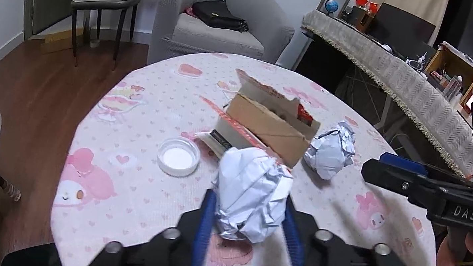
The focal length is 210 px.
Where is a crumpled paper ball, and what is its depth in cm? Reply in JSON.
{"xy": [253, 193], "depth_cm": 10.1}
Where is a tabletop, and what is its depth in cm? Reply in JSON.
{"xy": [132, 189], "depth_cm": 11.5}
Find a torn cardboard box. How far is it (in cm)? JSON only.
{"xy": [269, 125], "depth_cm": 12.9}
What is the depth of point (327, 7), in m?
1.269
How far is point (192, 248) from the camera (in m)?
0.071
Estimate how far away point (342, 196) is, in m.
0.188
